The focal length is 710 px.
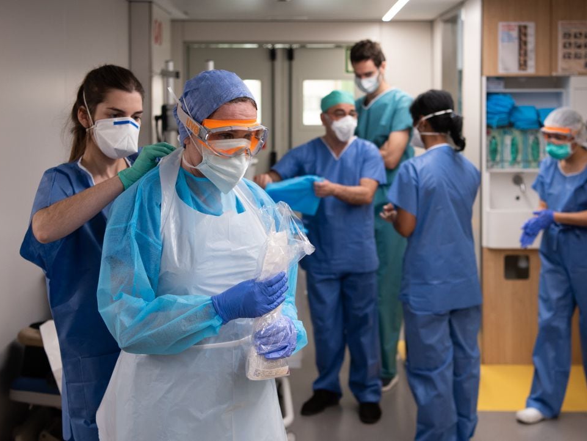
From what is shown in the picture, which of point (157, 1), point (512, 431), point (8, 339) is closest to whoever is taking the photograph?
point (8, 339)

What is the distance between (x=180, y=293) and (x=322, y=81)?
3.55 m

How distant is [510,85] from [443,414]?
2338 millimetres

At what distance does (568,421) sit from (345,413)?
42.7 inches

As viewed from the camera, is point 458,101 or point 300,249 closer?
point 300,249

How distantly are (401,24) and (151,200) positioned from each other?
10.9ft

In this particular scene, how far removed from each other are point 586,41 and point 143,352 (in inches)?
140

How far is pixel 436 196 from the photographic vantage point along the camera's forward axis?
9.12 ft

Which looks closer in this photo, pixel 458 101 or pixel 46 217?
pixel 46 217

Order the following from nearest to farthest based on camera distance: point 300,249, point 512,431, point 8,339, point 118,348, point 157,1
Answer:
point 300,249 → point 118,348 → point 8,339 → point 512,431 → point 157,1

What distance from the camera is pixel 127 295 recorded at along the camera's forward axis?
1.44 metres

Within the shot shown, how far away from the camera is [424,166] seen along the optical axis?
2.80 metres

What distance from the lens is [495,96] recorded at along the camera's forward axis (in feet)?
13.6

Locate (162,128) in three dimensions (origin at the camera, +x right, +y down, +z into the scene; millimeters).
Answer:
(-736, -514, 3957)

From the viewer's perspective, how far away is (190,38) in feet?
14.7

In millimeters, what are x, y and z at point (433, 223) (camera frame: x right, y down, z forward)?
(557, 12, 2801)

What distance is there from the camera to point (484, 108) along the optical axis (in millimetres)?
4078

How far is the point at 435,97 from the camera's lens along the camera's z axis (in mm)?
2892

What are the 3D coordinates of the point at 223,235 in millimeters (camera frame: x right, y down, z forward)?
(-154, 32, 1563)

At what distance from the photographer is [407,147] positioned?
383cm

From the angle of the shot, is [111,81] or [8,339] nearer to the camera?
[111,81]

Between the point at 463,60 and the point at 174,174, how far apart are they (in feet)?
10.1

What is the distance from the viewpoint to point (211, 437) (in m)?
1.53
